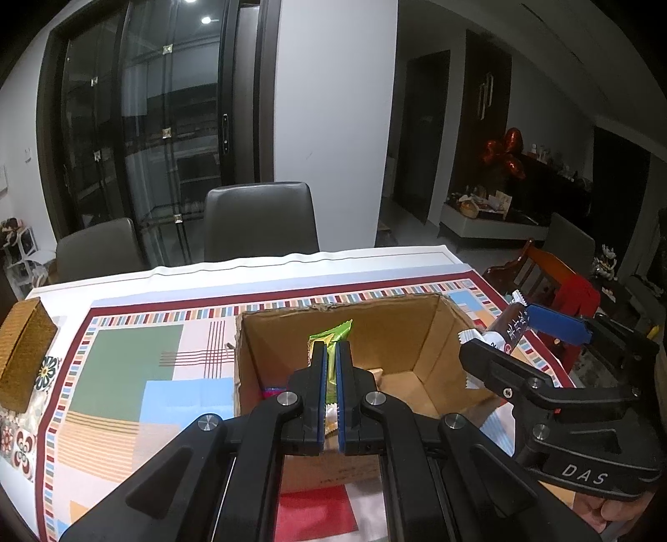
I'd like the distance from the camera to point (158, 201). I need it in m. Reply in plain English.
The camera's distance to point (158, 201) comes out to 1.19 m.
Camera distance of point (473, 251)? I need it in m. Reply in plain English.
Point (473, 251) has a depth from the camera of 2.22 m.
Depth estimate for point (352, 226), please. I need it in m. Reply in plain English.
Point (352, 226) is at a depth of 1.44 m.
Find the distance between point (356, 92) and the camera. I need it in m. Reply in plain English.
The picture puts point (356, 92) at a depth of 0.99 m.
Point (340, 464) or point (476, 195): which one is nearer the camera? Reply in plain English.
Between point (340, 464) and point (476, 195), the one that comes first in depth is point (340, 464).
